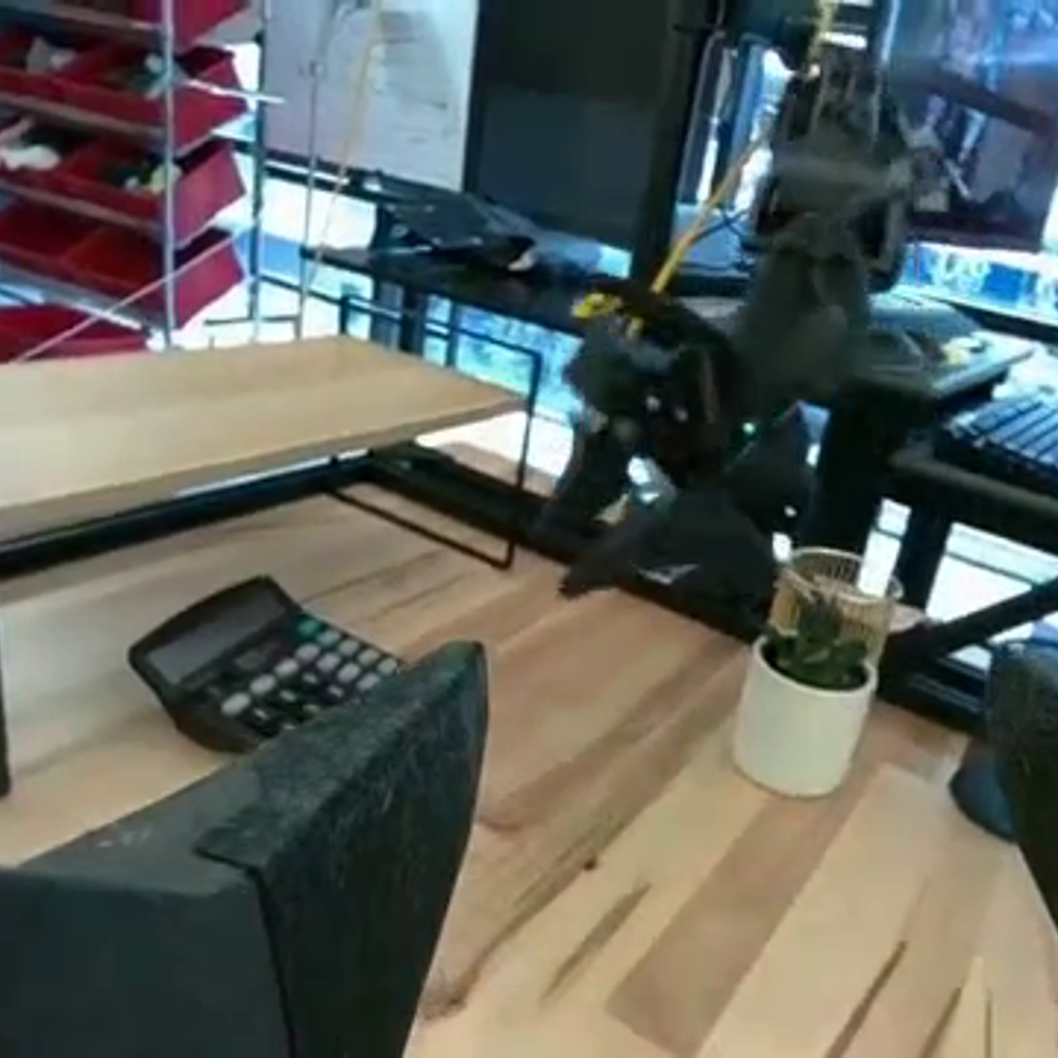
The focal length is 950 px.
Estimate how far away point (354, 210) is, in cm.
358.8
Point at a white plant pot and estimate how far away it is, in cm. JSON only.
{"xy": [797, 721], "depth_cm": 55.5}
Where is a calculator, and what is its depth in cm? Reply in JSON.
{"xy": [242, 662], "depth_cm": 54.1}
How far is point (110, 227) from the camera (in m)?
3.603
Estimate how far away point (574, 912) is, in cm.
45.2
